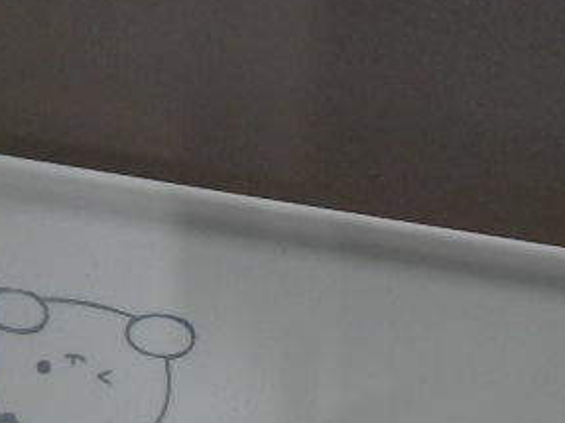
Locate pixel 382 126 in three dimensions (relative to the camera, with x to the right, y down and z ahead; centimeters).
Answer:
(2.8, -2.3, 25.1)

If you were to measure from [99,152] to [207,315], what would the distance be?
0.181 feet

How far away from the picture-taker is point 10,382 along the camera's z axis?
267 millimetres

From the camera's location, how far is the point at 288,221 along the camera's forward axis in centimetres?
25.1

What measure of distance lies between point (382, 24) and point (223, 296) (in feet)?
0.285

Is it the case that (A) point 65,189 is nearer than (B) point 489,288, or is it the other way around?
(B) point 489,288

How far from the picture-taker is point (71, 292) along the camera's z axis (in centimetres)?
26.3

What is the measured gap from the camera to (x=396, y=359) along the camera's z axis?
246 mm

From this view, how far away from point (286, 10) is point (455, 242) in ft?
0.260

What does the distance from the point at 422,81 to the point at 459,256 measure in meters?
0.049

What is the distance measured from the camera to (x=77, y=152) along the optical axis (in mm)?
267

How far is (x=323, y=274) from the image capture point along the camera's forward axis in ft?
0.820

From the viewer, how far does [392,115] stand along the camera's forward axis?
0.820 ft

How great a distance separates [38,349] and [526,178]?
14.4 cm

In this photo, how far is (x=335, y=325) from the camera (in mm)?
249

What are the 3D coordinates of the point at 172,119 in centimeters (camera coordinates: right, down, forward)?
(-3.0, -2.6, 26.2)

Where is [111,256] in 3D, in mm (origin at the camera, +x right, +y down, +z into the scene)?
(-47, 13, 261)

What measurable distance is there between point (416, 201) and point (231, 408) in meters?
0.077

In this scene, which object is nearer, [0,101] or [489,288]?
[489,288]

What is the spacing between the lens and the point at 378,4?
25.1 cm

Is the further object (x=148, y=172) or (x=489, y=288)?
(x=148, y=172)
